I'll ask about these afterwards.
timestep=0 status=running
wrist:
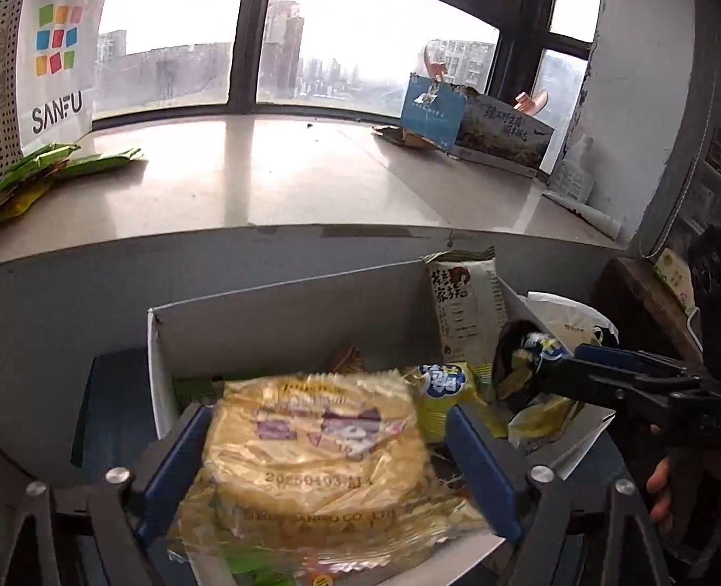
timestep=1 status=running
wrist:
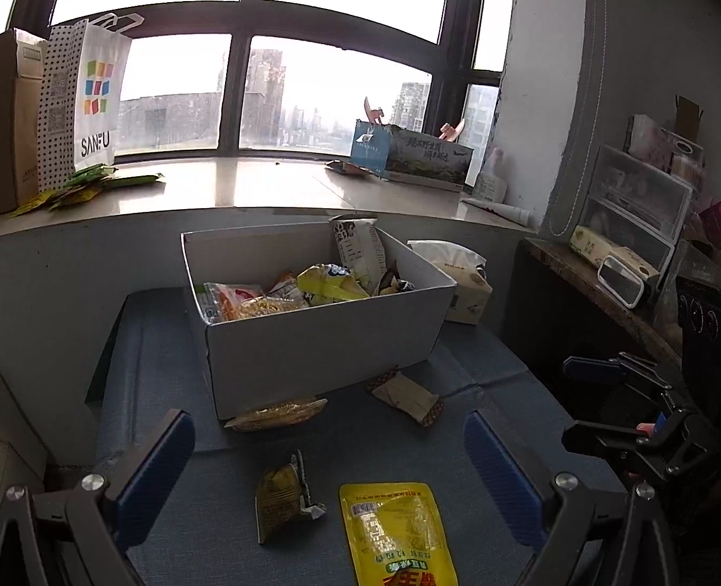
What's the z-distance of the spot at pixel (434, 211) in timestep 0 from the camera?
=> 35.7 cm
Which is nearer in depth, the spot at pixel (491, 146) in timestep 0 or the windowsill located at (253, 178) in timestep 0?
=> The windowsill located at (253, 178) in timestep 0
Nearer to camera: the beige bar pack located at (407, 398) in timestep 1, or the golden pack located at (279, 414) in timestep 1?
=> The golden pack
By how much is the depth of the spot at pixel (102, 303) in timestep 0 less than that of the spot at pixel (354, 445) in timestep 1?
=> 7.1 cm
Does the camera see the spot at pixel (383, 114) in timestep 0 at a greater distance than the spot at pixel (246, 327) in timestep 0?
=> Yep
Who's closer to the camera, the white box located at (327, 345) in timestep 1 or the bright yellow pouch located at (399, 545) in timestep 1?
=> The bright yellow pouch
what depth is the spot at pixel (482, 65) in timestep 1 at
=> 91.5 cm
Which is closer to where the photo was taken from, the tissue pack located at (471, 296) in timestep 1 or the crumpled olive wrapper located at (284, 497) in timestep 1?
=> The crumpled olive wrapper
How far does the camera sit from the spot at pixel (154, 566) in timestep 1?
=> 14.3 cm
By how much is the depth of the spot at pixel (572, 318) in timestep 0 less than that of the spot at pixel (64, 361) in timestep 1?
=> 10.2 cm
